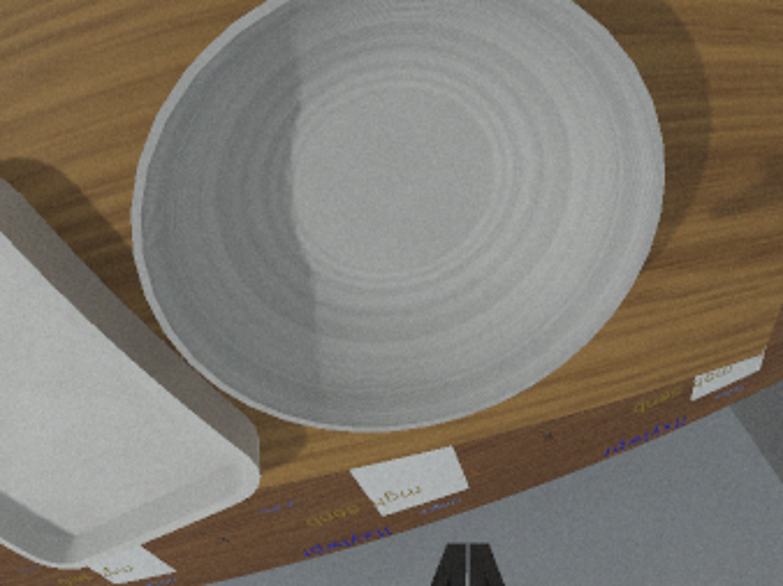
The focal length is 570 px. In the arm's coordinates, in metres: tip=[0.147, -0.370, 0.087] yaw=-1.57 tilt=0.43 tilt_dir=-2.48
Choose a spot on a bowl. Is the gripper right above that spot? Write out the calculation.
Bowl: at (397, 195)
Going straight down, the gripper lands at: (374, 232)
Gap right in the picture: about 0.011 m
Gap up in the picture: about 0.014 m
Picture right, in the arm's axes = (cos(yaw), sin(yaw)) = (cos(-1.57), sin(-1.57)) = (0.001, -1.000)
Picture up, in the arm's axes = (-sin(yaw), cos(yaw)) = (1.000, 0.001)
Move = gap right * picture right + gap up * picture up = 0.011 * (0.001, -1.000) + 0.014 * (1.000, 0.001) = (0.014, -0.011) m
Target = tip + move = (0.147, -0.370) + (0.014, -0.011) = (0.161, -0.381) m
Distance to move = sqrt(0.014^2 + (-0.011)^2) = 0.018 m
Lined up (within 0.02 m)? 0.018 < 0.02, so yes
